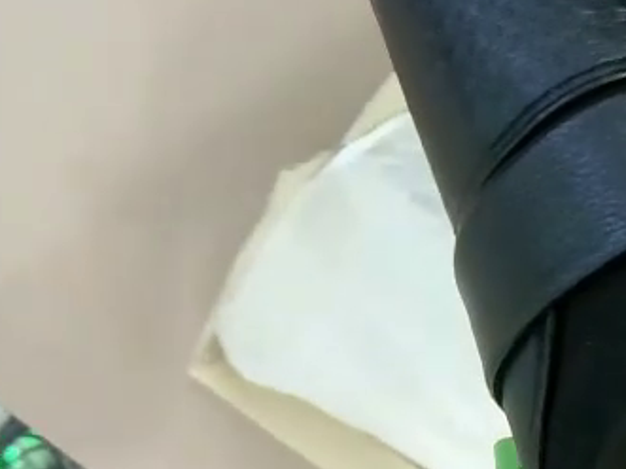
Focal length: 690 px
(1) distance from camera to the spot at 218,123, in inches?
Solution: Somewhere near 18.2 inches.
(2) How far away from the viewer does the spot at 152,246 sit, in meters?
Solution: The depth is 0.497 meters.
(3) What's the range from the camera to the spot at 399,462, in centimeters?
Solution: About 48.6 centimeters from the camera.
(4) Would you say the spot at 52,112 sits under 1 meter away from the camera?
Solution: Yes
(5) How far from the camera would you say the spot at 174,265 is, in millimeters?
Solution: It's roughly 496 millimeters from the lens.
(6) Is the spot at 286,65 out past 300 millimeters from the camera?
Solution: Yes
